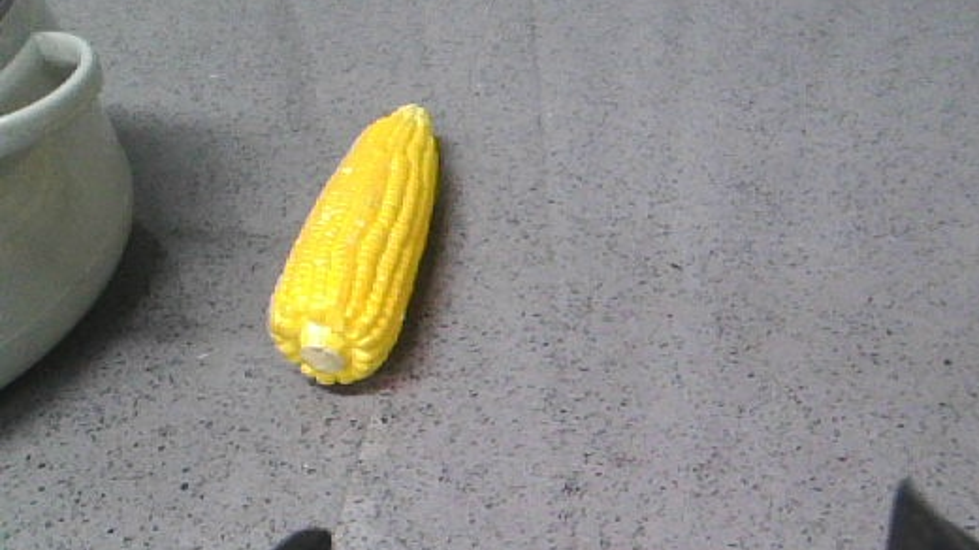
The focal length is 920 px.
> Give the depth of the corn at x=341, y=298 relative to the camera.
About 36.0 centimeters.
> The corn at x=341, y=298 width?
Maybe 5.0 centimeters.
